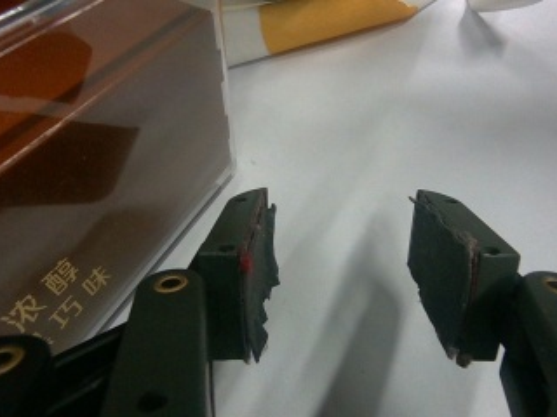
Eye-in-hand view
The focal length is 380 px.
| the point at (298, 87) → the point at (145, 247) length (m) | 0.102 |
| the point at (326, 254) camera range (m) | 0.124 |
| distance camera to the point at (145, 247) (m) | 0.108 |
| farther of the point at (194, 294) and the point at (397, 357) | point at (397, 357) |
